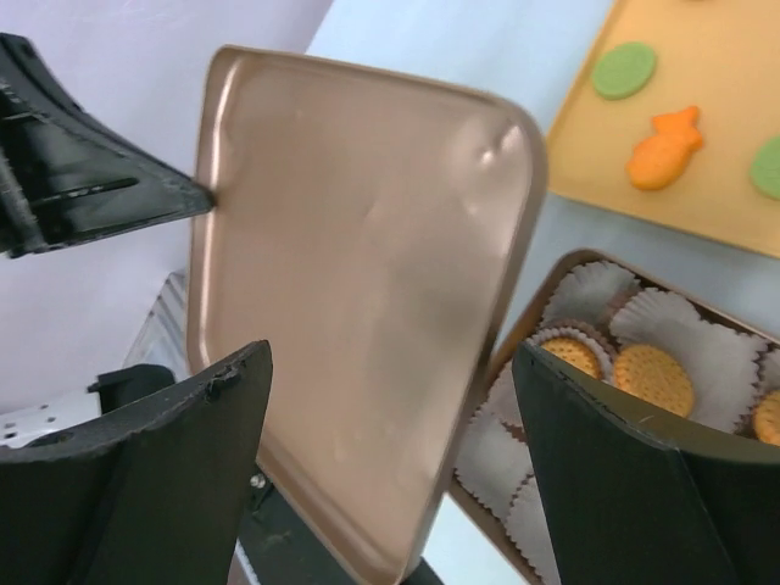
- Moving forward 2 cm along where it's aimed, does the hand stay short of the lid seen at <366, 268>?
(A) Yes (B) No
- A
